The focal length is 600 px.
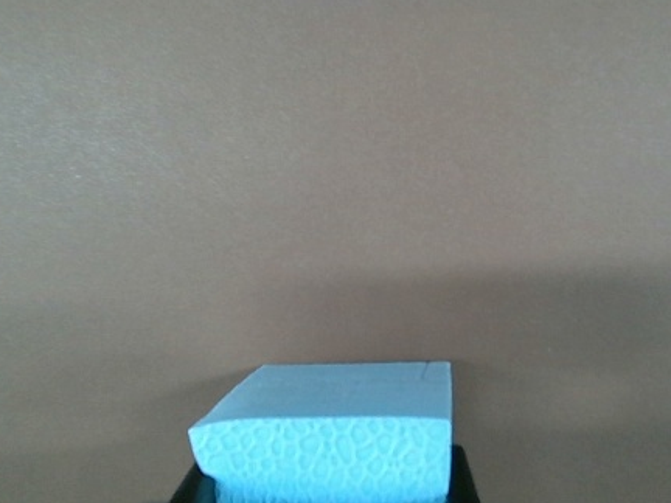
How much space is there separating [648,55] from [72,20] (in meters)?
0.18

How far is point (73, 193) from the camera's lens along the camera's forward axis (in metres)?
0.20

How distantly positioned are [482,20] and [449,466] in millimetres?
135

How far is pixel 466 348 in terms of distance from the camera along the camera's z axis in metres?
0.19

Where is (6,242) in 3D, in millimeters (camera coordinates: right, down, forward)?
(-103, -3, 197)

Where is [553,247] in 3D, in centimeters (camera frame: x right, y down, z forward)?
(7.1, -0.1, 19.0)

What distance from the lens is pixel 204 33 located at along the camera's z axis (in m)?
0.19

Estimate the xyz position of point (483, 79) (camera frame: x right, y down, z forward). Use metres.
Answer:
(0.047, -0.054, 0.188)

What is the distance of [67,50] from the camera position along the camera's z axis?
19.2 centimetres

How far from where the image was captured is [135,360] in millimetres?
197

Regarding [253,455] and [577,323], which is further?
[577,323]

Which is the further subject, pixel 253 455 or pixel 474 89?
pixel 474 89

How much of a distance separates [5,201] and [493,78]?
0.520ft

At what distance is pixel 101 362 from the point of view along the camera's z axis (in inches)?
7.79

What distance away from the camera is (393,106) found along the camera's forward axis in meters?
0.19

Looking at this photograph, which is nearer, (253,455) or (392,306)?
(253,455)

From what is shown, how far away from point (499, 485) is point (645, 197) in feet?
0.35

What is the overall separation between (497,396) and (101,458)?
0.13 metres

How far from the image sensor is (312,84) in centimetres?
19.0

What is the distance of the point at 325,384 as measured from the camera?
166 mm

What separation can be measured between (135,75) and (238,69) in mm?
32
